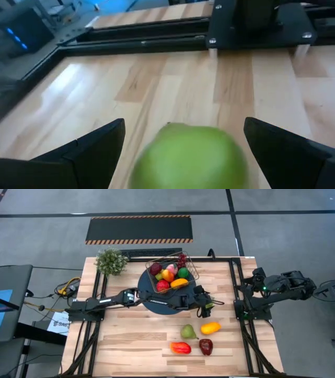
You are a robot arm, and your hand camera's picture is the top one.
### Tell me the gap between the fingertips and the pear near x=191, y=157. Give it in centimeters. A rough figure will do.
roughly 2 cm

